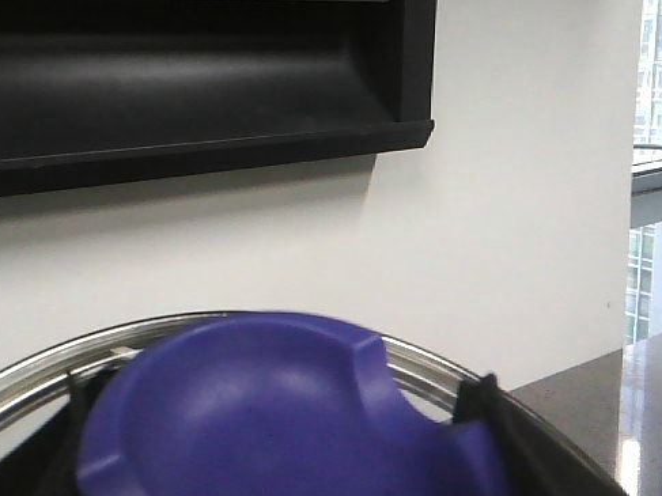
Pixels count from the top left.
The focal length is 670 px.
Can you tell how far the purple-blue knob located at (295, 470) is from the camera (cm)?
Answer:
9.7 cm.
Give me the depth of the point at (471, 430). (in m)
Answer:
0.097 m.
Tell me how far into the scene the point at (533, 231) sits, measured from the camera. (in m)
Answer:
0.754 m.
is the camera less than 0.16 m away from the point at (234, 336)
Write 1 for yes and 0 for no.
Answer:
1
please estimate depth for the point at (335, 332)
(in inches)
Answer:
4.3 in.
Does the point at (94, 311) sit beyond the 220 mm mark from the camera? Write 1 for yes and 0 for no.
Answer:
1
